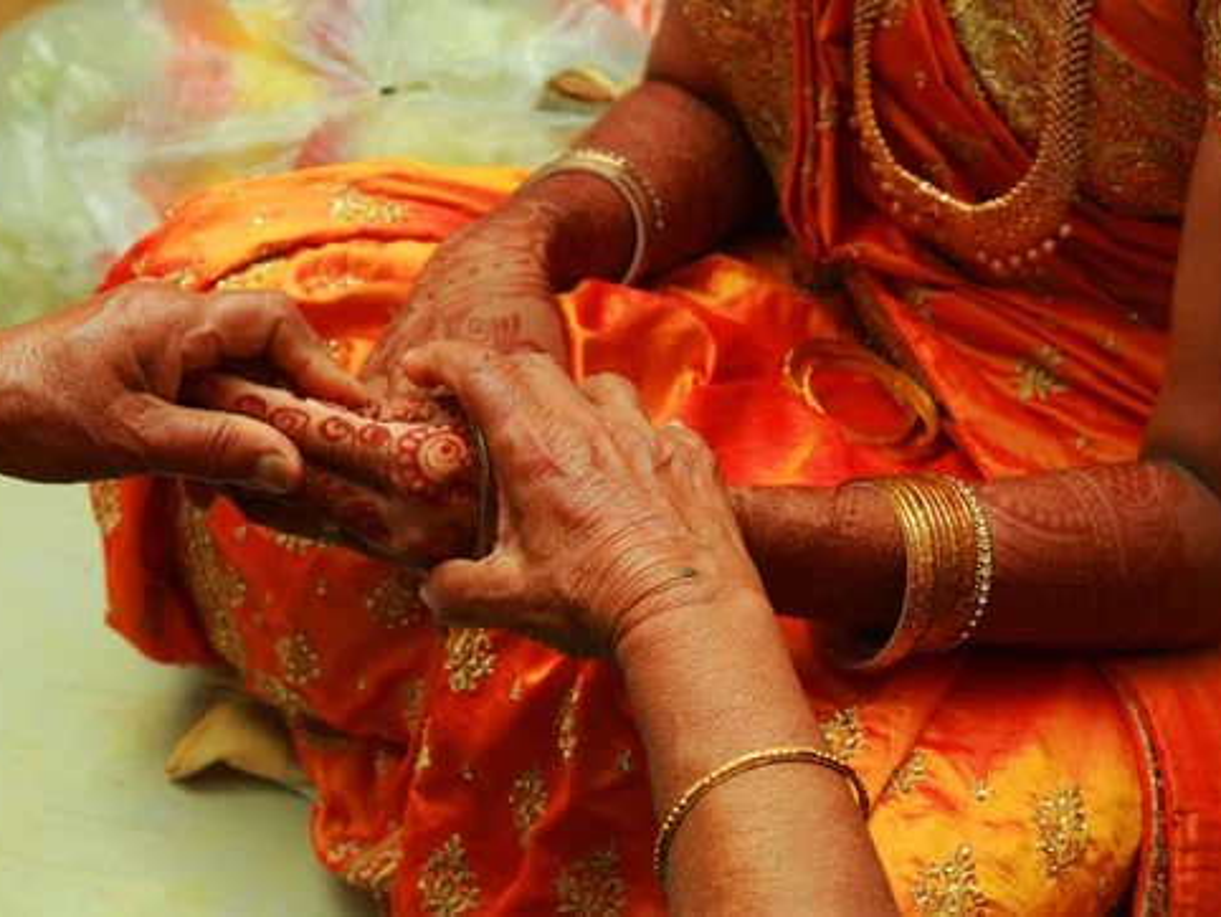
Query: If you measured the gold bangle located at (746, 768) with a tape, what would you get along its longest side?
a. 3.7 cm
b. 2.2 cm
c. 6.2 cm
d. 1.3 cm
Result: c.
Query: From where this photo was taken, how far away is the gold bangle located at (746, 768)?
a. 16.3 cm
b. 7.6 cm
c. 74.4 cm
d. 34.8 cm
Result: c.
